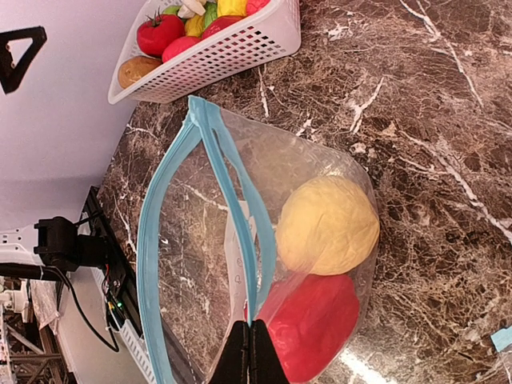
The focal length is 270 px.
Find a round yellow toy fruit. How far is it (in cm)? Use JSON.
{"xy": [328, 227], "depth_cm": 17.9}
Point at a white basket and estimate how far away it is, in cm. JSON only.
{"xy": [267, 36], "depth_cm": 26.6}
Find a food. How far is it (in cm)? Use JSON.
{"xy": [138, 67], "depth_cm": 35.5}
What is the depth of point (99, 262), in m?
0.462
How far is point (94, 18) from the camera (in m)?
0.436
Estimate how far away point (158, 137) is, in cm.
46.6
